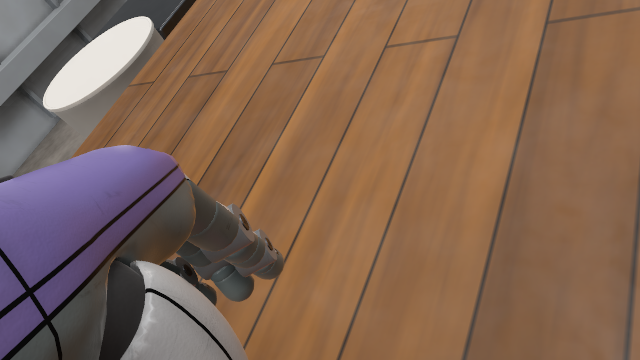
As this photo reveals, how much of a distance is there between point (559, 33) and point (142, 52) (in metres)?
0.873

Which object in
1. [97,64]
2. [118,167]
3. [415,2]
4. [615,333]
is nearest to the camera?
[118,167]

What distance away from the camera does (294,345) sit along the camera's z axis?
35.6 cm

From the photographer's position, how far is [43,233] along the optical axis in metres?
0.072

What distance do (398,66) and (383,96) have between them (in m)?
0.042

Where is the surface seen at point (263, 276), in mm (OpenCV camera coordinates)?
(-23, 40, 209)

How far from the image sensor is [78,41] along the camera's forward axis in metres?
3.451

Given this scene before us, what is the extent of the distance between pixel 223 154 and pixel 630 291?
401mm

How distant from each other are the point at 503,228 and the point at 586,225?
0.049 meters

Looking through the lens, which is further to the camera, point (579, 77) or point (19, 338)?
point (579, 77)

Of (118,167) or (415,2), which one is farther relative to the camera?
(415,2)

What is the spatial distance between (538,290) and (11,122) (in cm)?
350.3

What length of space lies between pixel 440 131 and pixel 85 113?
881mm

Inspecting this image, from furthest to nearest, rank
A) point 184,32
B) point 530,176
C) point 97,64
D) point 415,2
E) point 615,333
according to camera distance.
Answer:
point 97,64 > point 184,32 > point 415,2 > point 530,176 > point 615,333

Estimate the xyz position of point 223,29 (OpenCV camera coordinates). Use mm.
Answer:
(-148, -231, 776)

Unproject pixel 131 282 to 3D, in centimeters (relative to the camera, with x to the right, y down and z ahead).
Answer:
(-3.2, 1.7, 8.6)

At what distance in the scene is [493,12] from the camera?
19.21 inches

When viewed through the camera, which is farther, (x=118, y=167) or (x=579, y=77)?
(x=579, y=77)

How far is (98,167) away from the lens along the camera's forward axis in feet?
0.342

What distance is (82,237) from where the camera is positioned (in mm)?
79

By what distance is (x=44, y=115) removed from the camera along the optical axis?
328.0cm

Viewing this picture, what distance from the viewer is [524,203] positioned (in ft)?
1.119

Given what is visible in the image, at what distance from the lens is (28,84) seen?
3.197 meters
